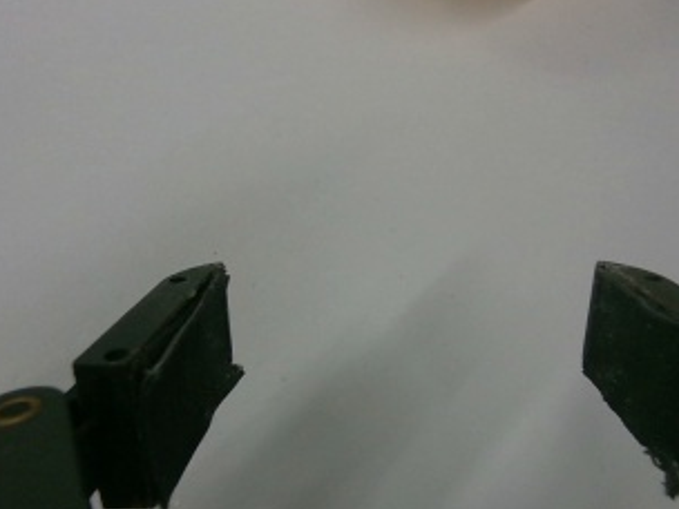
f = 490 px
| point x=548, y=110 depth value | 0.20 meters |
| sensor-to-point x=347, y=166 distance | 0.18 meters |
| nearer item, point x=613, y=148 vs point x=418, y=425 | point x=418, y=425 |
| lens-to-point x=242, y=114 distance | 0.19 meters |
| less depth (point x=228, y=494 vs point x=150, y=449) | point x=150, y=449 |
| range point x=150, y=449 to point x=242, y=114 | 0.15 meters |
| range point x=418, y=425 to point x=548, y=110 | 0.15 meters |
